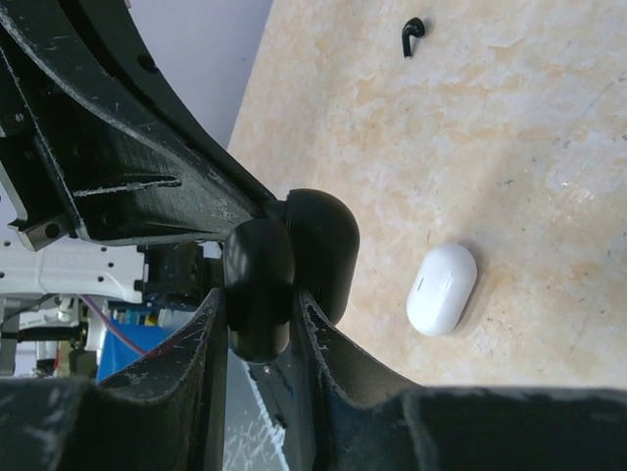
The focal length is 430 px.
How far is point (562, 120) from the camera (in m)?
0.247
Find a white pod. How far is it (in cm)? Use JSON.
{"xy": [446, 279], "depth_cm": 28.0}
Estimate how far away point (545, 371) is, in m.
0.239
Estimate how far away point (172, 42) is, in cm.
68.2
